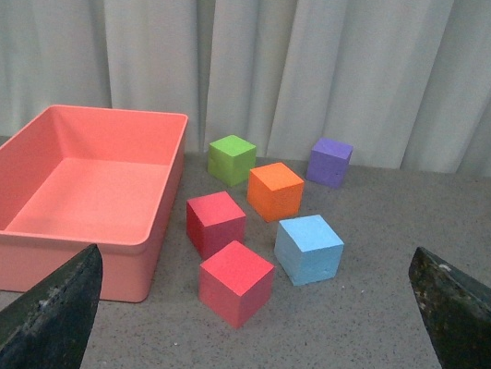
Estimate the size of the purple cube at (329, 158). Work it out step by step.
Real size ~ 7.8 cm
Edge pixels: (321, 183), (335, 141)
Size in pixels = sqrt((335 - 321)**2 + (183 - 141)**2) = 44 px
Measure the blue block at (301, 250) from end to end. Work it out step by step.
Real size ~ 8.7 cm
Edge pixels: (276, 256), (342, 241)
Size in pixels = sqrt((342 - 276)**2 + (256 - 241)**2) = 68 px
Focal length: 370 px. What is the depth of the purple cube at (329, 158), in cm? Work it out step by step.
Depth = focal length * real size / size in pixels = 370 * 7.8 / 44 = 65.6 cm
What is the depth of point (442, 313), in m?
0.09
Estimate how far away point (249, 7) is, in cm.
58.5
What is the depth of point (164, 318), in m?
0.41
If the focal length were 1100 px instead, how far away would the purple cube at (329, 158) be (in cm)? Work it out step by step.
Depth = focal length * real size / size in pixels = 1100 * 7.8 / 44 = 195.0 cm
